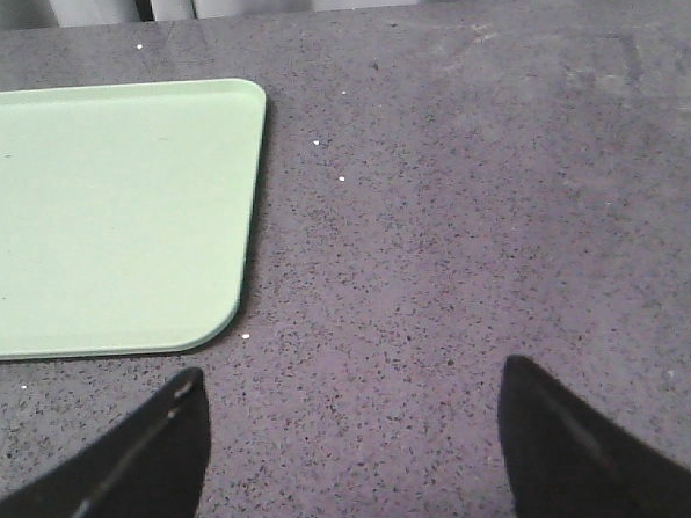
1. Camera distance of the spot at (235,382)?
315 millimeters
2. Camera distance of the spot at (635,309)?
327 millimeters
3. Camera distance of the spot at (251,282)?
359 millimeters
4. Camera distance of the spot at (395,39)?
537 millimeters
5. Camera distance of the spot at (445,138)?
439 millimeters
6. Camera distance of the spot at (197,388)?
103 millimeters
